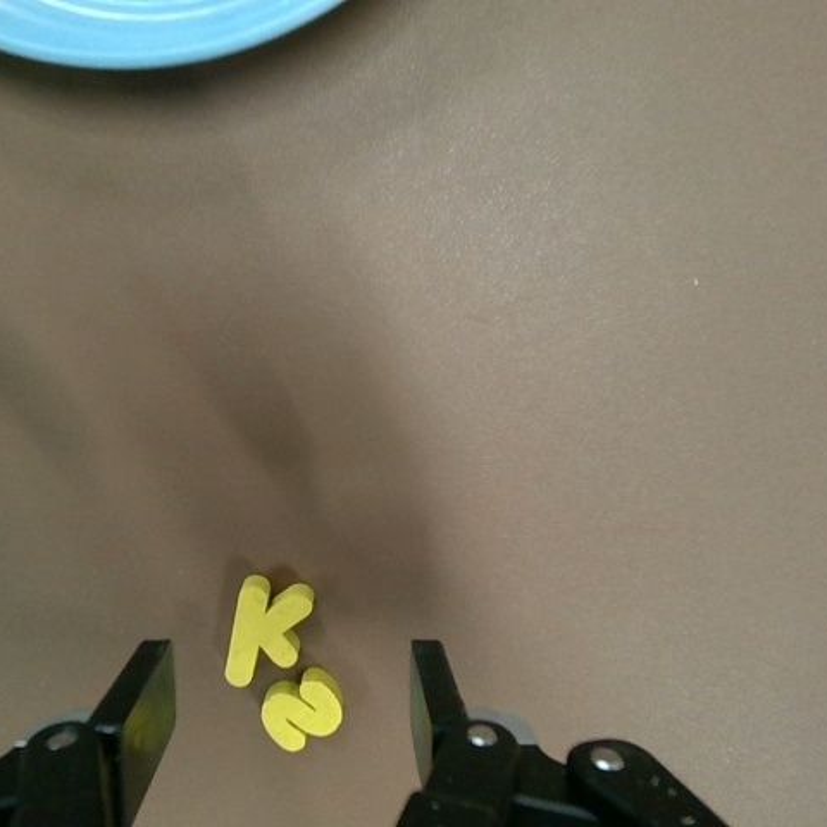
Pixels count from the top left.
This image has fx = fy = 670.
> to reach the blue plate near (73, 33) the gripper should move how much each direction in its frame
left by 4.9 cm, up by 15.2 cm, forward by 0.1 cm
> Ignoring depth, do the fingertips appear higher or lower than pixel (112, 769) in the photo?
higher
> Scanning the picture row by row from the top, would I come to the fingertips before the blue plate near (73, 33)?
no
